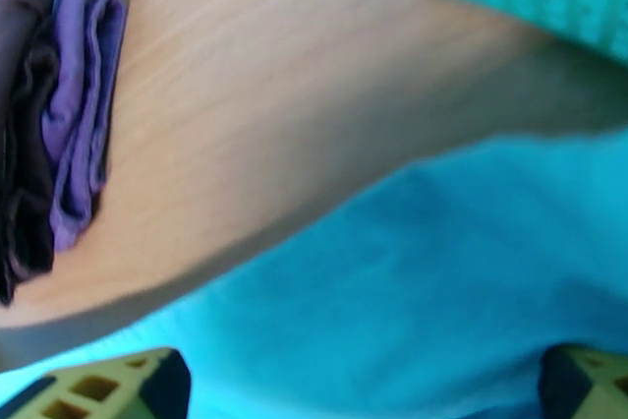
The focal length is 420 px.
How far across, left or right, is the cloth seen at column 475, row 258 from the jaws, in cm? Right: 2.7 centimeters
In the camera's picture, would you move the gripper up or down to point at the cloth seen at column 475, row 258? Up
